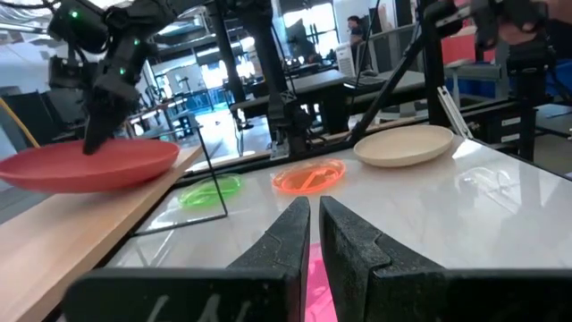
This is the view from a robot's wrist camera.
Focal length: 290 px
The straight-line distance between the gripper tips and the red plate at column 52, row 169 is 42.5 cm.
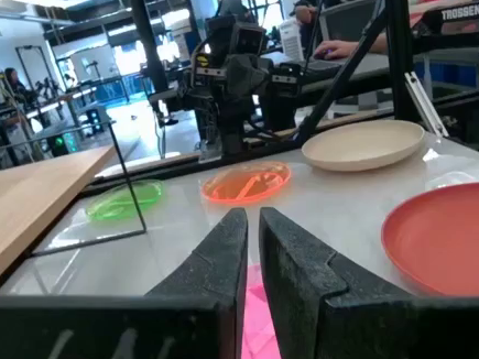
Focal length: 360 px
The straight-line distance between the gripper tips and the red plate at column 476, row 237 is 34.9 cm.
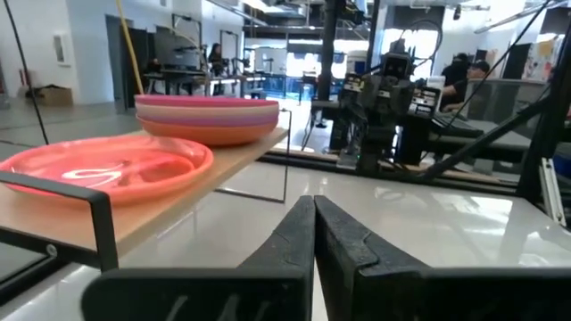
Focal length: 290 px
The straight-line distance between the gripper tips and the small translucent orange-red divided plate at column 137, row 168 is 21.8 cm.
